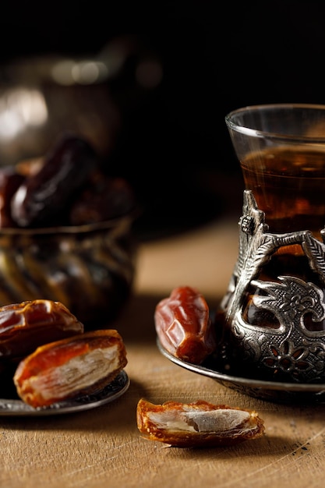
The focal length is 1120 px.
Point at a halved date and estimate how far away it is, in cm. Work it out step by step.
Location: (197, 423)
Endpoints: (136, 419), (263, 428)
Apparent span = sqrt((263 - 136)**2 + (428 - 419)**2) = 127 px
Actual span ~ 4.1 cm
Distance = focal length * actual span / apparent span = 1120 * 4.1 / 127 = 36.2 cm
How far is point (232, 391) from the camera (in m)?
0.405
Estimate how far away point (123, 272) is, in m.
0.482
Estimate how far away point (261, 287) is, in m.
0.386
